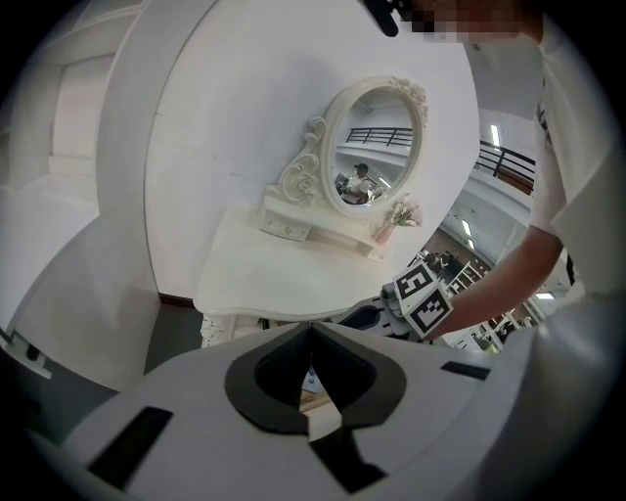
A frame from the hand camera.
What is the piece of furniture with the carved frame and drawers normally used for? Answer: Grooming and putting on makeup
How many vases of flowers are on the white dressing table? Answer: One
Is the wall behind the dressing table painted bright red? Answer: No, it's white
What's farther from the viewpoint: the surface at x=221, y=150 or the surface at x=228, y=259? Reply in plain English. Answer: Of the two, the surface at x=221, y=150 and the surface at x=228, y=259, the farther is the surface at x=221, y=150.
